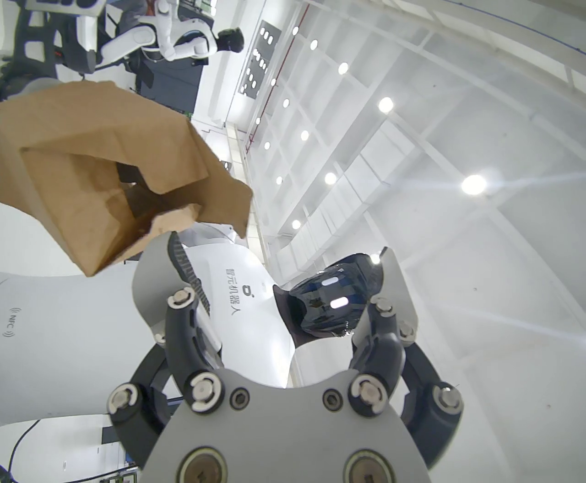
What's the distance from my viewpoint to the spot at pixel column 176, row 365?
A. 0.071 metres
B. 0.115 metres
A
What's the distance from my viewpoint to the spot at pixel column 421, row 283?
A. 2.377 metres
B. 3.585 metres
B
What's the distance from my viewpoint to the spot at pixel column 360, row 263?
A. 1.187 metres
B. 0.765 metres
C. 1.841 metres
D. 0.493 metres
D
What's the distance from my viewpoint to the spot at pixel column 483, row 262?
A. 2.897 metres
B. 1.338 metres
A
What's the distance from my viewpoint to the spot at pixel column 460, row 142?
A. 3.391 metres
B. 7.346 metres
A
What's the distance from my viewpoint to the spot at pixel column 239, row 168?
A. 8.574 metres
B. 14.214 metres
A
